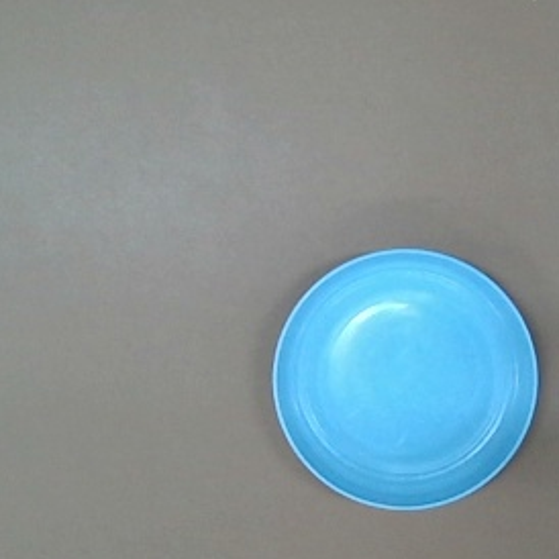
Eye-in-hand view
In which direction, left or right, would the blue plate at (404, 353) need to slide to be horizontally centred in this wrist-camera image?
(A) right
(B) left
(B) left
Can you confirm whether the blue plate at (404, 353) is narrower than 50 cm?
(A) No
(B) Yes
(B) Yes
